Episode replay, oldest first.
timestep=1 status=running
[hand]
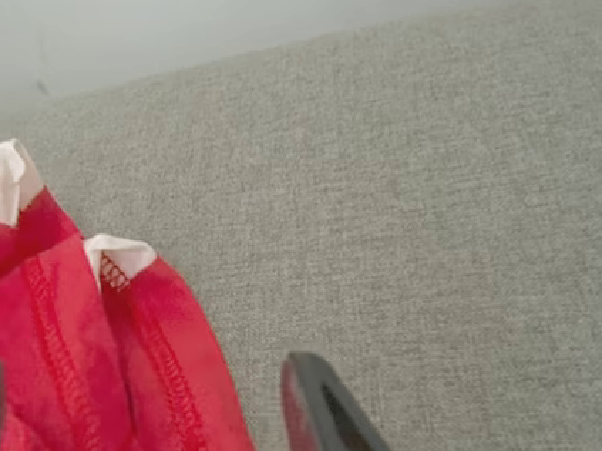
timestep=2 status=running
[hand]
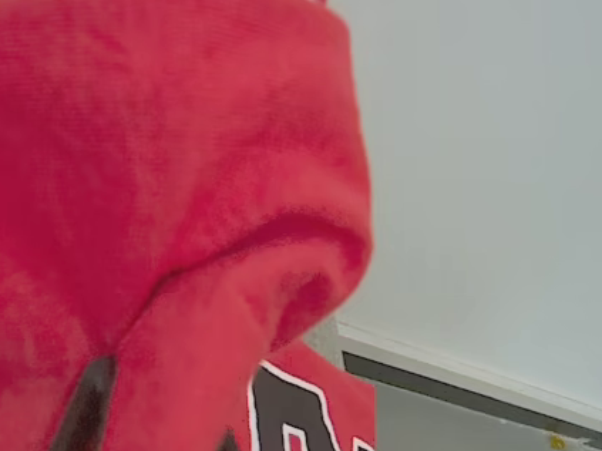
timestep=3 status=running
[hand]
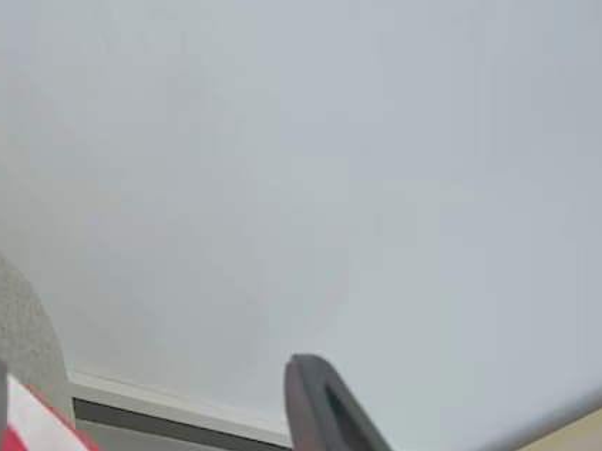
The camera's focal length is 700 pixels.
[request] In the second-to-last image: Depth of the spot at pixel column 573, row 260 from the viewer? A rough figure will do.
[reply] Depth: 692 mm.
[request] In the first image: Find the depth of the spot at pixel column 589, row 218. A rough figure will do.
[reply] Maybe 206 mm.
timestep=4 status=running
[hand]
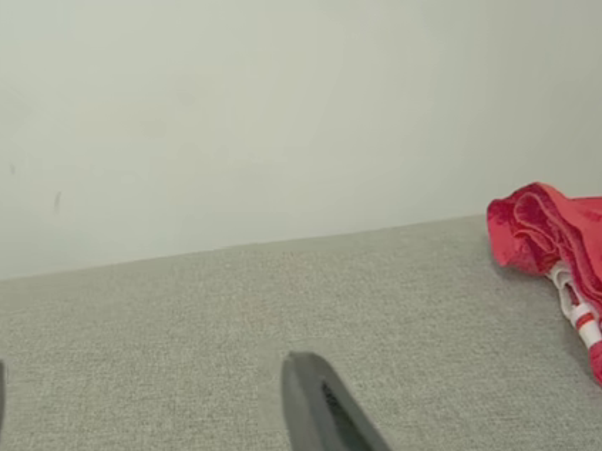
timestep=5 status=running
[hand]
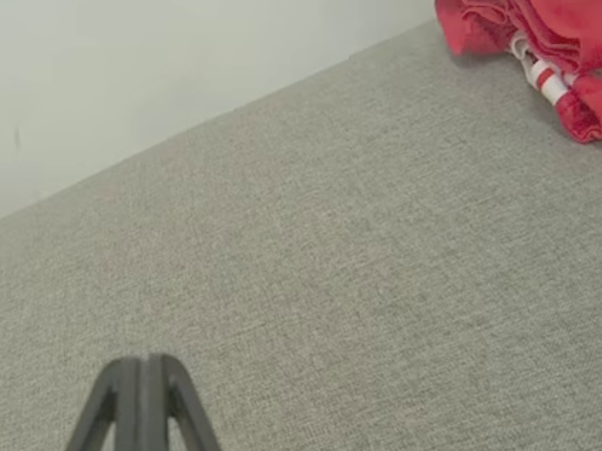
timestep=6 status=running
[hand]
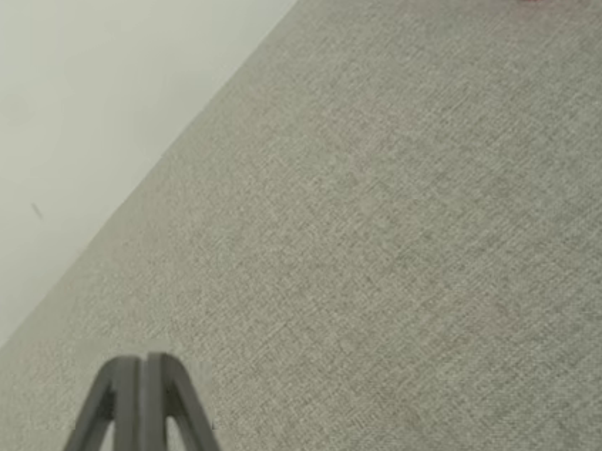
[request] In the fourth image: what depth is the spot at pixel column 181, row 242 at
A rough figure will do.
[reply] Around 638 mm.
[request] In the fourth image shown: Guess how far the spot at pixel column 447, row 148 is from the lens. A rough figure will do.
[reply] Approximately 642 mm.
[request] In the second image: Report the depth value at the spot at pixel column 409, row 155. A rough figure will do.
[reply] That's 551 mm.
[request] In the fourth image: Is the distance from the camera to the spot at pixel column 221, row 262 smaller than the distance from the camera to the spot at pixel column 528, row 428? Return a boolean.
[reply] false
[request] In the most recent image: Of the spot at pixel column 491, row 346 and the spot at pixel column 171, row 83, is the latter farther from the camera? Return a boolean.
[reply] true
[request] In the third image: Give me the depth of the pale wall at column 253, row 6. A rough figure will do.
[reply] I'd estimate 437 mm.
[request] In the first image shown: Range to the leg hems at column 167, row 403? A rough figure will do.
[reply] 171 mm or so.
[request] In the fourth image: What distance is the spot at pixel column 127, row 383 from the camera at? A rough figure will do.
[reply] I'd estimate 307 mm.
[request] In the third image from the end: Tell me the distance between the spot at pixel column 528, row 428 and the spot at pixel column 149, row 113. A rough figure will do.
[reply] approx 422 mm
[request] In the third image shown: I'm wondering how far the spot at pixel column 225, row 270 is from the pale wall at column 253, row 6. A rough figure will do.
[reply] Somewhere around 240 mm.
